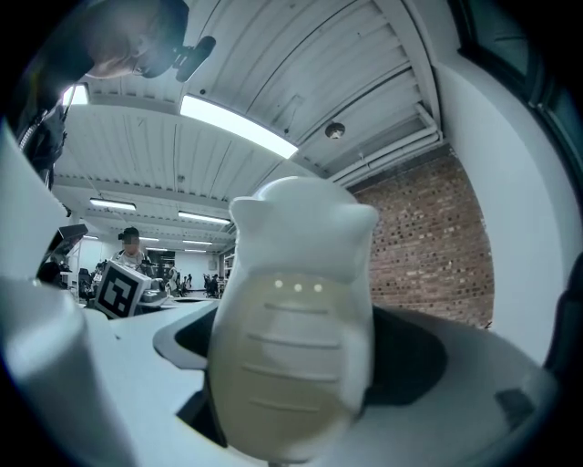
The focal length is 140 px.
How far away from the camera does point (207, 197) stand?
8.156 ft

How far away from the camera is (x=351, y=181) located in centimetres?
181.1

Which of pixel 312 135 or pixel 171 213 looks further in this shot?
pixel 171 213

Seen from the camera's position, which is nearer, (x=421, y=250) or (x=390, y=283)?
(x=421, y=250)

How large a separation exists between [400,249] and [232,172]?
2.609 m

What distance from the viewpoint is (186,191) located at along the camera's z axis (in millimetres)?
2189

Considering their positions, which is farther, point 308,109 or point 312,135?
point 312,135

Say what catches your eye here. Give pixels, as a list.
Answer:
- soap dish [294, 319]

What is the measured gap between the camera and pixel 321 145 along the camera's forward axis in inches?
64.25

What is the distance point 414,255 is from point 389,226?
0.473 m

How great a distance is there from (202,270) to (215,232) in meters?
2.104

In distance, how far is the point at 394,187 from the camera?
1521mm

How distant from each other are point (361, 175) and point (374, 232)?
0.797 metres

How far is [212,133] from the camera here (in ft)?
4.072

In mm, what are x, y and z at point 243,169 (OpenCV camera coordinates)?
(-768, -1024, 1921)

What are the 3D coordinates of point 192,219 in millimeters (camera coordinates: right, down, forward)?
(-2855, -468, 3363)

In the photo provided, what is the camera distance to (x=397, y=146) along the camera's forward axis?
3.774ft

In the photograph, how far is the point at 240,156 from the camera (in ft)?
5.480
